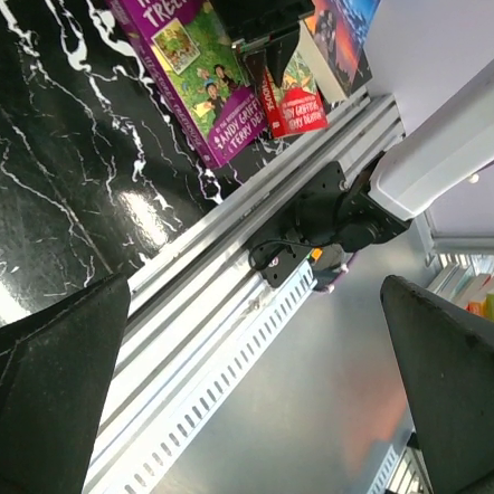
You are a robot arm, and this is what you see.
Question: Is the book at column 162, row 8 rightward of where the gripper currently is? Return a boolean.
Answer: False

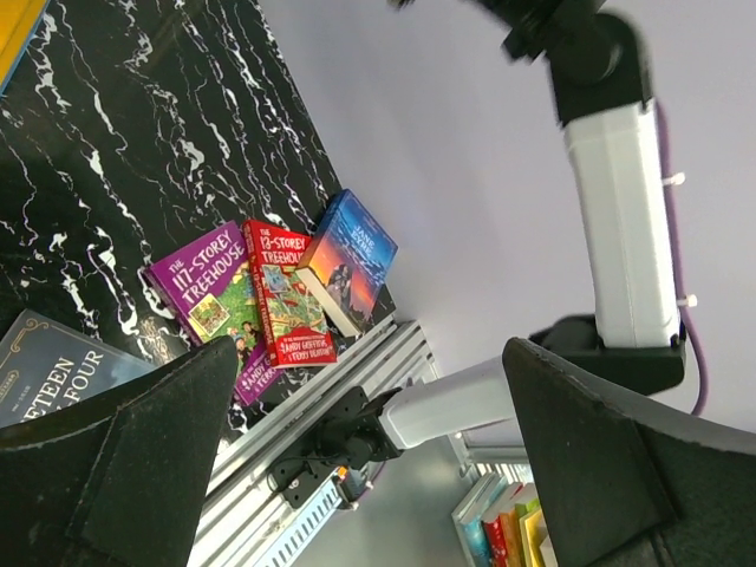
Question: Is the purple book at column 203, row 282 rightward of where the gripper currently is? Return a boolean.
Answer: False

